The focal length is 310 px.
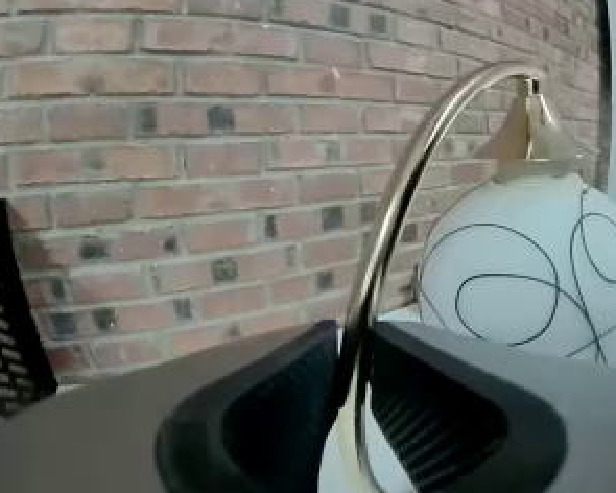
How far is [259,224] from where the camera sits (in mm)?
501

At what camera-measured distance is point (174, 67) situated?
14.69 inches

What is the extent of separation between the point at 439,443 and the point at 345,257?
506 mm

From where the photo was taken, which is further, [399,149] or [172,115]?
[399,149]

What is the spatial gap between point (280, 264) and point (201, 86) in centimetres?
30.6

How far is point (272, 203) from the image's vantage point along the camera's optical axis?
19.54 inches

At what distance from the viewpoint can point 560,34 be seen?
2.168 feet

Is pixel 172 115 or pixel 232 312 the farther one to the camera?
pixel 232 312

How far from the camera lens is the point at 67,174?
14.63 inches

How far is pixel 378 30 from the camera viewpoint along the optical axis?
0.457m

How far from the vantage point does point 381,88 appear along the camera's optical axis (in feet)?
1.637

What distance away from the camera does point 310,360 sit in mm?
97

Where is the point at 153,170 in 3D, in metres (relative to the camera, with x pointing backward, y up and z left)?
(-0.413, 0.098, 0.217)

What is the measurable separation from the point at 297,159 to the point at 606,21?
1559mm

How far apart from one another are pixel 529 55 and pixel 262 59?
2.452ft

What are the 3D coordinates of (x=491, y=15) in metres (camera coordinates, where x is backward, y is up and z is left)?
(-0.536, 0.533, -0.435)

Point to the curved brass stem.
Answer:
[387, 207]

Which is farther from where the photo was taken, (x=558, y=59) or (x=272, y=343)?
(x=558, y=59)
